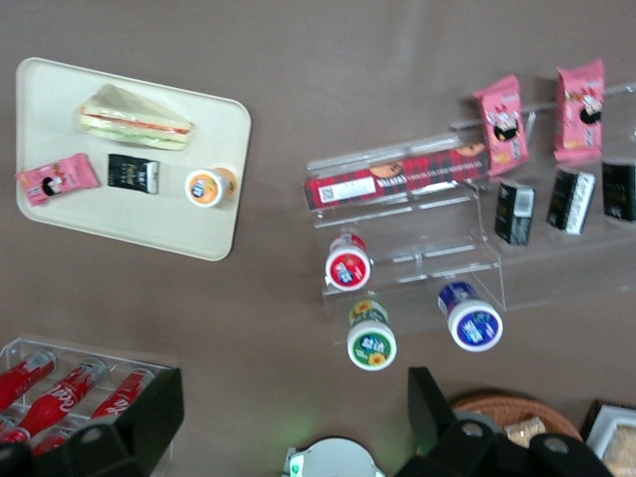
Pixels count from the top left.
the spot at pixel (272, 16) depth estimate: 57 cm
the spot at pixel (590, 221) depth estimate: 55 cm
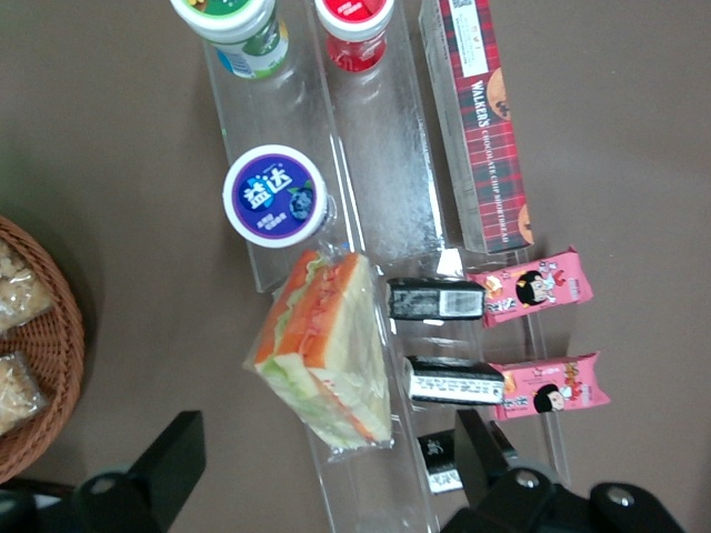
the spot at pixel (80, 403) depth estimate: 47 cm
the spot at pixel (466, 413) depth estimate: 13 cm
